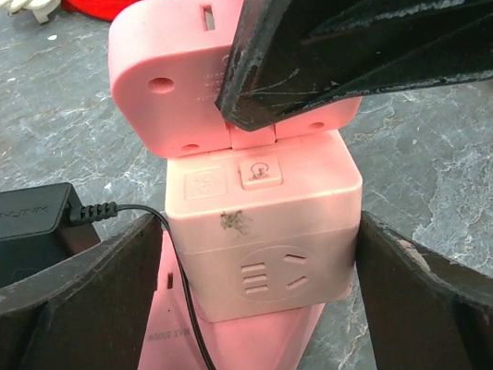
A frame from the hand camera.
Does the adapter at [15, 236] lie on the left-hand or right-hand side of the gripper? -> Left.
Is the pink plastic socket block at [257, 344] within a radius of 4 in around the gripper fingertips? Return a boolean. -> True
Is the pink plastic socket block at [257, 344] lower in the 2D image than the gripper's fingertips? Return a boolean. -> True.
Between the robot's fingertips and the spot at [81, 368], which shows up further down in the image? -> The spot at [81, 368].
